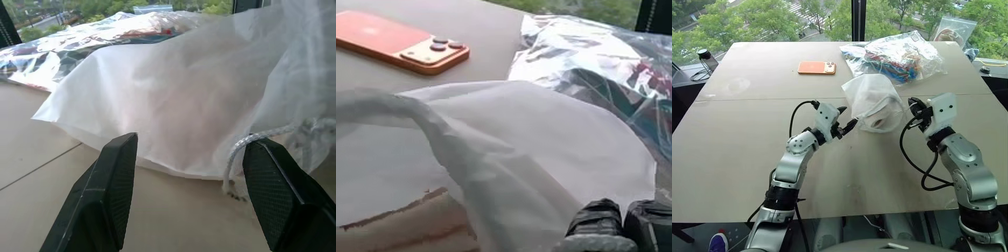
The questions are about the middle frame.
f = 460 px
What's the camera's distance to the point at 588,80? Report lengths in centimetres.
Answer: 37.1
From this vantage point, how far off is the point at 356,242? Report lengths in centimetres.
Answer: 15.8
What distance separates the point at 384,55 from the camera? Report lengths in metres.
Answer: 0.467
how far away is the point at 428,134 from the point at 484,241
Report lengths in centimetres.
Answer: 4.2
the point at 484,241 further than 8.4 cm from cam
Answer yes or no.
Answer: Yes.
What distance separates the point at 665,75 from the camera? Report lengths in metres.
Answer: 0.360
